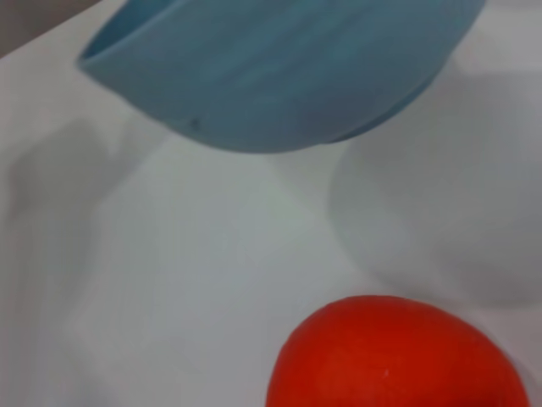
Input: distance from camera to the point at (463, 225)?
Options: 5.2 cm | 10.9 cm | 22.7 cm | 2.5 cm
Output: 22.7 cm
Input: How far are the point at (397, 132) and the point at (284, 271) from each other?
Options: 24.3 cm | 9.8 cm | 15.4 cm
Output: 9.8 cm
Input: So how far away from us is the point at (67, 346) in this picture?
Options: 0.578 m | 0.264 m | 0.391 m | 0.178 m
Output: 0.264 m
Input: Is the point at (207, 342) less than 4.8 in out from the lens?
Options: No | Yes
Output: No
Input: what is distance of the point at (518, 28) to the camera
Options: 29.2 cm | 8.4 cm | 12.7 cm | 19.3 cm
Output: 29.2 cm
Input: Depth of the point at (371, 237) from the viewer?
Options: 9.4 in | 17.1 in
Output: 9.4 in
